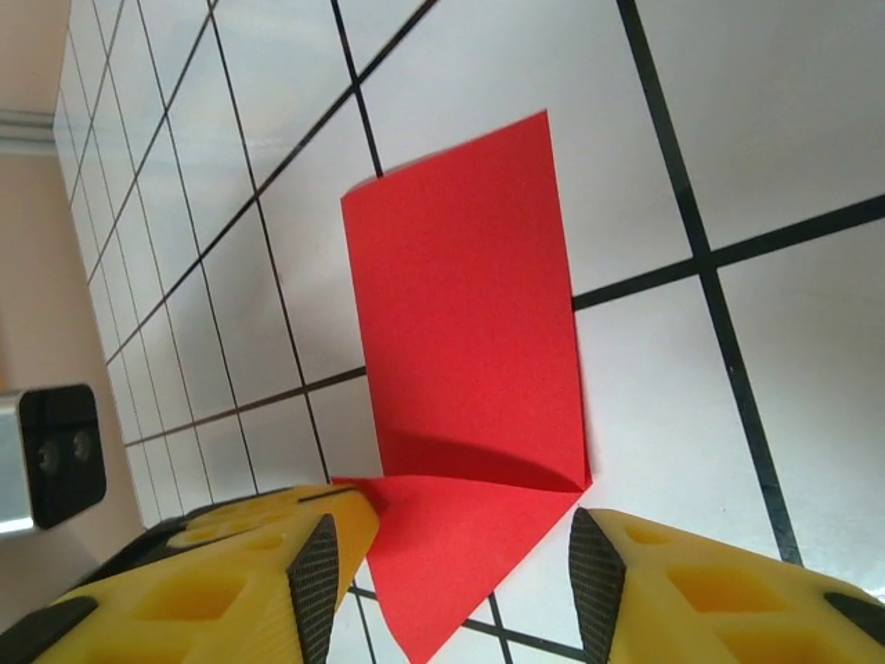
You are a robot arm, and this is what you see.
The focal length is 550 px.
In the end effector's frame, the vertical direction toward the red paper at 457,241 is up.
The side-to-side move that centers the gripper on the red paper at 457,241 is 2 millimeters to the right.
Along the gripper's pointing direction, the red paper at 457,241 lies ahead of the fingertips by 100 millimeters.
